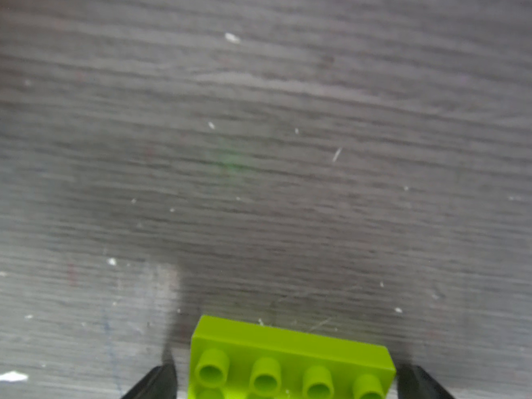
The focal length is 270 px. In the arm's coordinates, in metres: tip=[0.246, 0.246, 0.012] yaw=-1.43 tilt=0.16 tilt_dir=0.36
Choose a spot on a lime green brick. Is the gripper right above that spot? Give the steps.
Lime green brick: at (291, 393)
Where the gripper would land: (298, 378)
Gap right in the picture: about -0.002 m
Gap up in the picture: about 0.005 m, after correcting for the viewing angle (in raw pixels, the point is below the landing spot)
Picture right, in the arm's axes = (cos(yaw), sin(yaw)) = (cos(-1.43), sin(-1.43)) = (0.140, -0.990)
Picture up, in the arm's axes = (-sin(yaw), cos(yaw)) = (0.990, 0.140)
Move = gap right * picture right + gap up * picture up = -0.002 * (0.140, -0.990) + 0.005 * (0.990, 0.140) = (0.005, 0.003) m
Goal = tip + move = (0.246, 0.246) + (0.005, 0.003) = (0.251, 0.249) m
Distance to move = sqrt(0.005^2 + 0.003^2) = 0.006 m
Lined up (within 0.02 m)? 0.006 < 0.02, so yes
